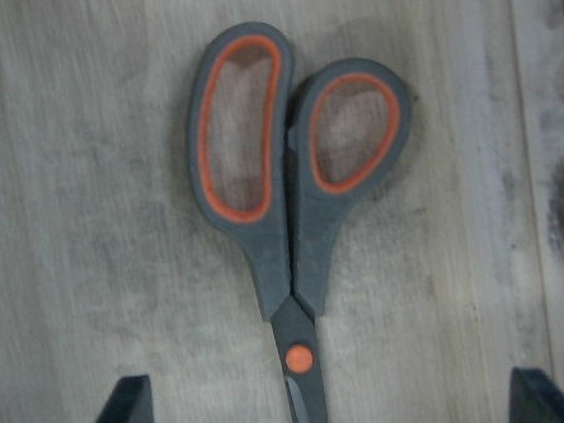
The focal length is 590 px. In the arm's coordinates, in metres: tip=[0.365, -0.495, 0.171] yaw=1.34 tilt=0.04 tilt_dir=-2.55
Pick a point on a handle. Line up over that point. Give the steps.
Handle: at (257, 226)
Going straight down, the gripper lands at: (321, 316)
Error right in the image: about -0.022 m
Error up in the image: about 0.035 m
Image right, in the arm's axes = (cos(yaw), sin(yaw)) = (cos(1.34), sin(1.34)) = (0.229, 0.973)
Image up, in the arm's axes = (-sin(yaw), cos(yaw)) = (-0.973, 0.229)
Move = error right * image right + error up * image up = -0.022 * (0.229, 0.973) + 0.035 * (-0.973, 0.229) = (-0.039, -0.013) m
Goal = tip + move = (0.365, -0.495) + (-0.039, -0.013) = (0.326, -0.508) m
Length of the move = sqrt((-0.039)^2 + (-0.013)^2) = 0.041 m
Already lined up (within 0.02 m)? 0.041 >= 0.02, so no
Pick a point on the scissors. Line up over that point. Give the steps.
Scissors: at (285, 233)
Going straight down, the gripper lands at: (321, 316)
Error right in the image: about -0.013 m
Error up in the image: about 0.032 m
Image right, in the arm's axes = (cos(yaw), sin(yaw)) = (cos(1.34), sin(1.34)) = (0.229, 0.973)
Image up, in the arm's axes = (-sin(yaw), cos(yaw)) = (-0.973, 0.229)
Move = error right * image right + error up * image up = -0.013 * (0.229, 0.973) + 0.032 * (-0.973, 0.229) = (-0.034, -0.005) m
Goal = tip + move = (0.365, -0.495) + (-0.034, -0.005) = (0.331, -0.500) m
Length of the move = sqrt((-0.034)^2 + (-0.005)^2) = 0.034 m
Already lined up (within 0.02 m)? 0.034 >= 0.02, so no
